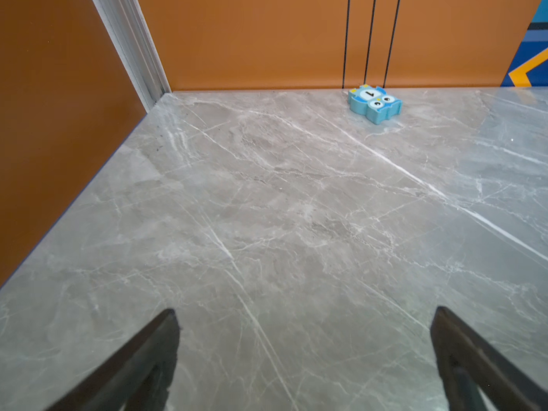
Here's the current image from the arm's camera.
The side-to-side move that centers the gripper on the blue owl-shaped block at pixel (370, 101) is 9.0 centimeters to the right.
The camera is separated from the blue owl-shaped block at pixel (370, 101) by 37.1 centimeters.
